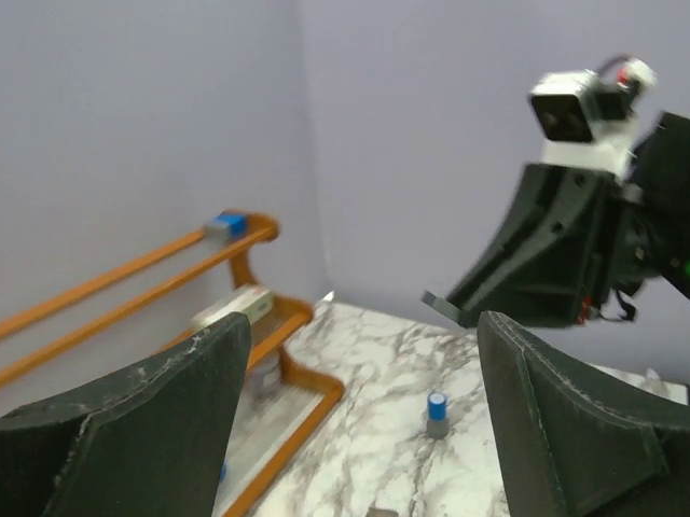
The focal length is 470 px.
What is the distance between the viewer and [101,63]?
0.584 meters

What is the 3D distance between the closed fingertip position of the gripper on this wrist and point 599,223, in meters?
0.200

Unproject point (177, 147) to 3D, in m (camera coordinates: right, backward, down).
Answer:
(-0.237, -0.691, -0.159)

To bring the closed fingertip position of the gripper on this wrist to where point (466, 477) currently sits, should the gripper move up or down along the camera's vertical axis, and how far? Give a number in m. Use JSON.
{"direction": "down", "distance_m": 0.271}

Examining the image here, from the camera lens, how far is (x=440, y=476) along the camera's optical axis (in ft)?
1.993

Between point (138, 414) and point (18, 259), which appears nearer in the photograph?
point (138, 414)

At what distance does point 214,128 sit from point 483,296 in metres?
0.594

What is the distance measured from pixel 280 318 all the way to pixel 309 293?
303 mm

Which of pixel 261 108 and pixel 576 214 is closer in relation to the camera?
pixel 576 214

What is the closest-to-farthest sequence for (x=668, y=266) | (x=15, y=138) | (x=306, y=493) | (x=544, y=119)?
(x=544, y=119)
(x=668, y=266)
(x=15, y=138)
(x=306, y=493)

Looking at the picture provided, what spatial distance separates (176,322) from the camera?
718mm

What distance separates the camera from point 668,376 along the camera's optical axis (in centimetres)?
75.8

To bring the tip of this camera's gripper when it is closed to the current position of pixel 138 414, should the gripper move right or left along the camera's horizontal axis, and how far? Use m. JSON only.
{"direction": "left", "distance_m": 0.042}

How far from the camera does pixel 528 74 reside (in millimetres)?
698

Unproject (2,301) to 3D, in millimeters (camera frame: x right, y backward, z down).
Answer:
(-368, -536, 46)

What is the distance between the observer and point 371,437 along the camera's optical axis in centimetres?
68.4

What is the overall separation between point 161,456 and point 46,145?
0.567m

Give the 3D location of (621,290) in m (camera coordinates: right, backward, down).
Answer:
(0.206, -0.330, 0.024)

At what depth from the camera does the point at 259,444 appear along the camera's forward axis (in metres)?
0.696

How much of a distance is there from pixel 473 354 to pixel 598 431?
2.649 feet

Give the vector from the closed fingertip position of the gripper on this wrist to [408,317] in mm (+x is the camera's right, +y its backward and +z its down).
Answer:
(132, -866, 108)

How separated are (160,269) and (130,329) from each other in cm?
8.7

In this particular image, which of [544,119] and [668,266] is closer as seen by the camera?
[544,119]

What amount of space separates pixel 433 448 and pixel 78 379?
18.60 inches

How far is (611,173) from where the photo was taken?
0.270 meters

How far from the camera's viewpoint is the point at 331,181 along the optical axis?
97.8 cm

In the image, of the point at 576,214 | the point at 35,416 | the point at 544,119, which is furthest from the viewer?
the point at 544,119
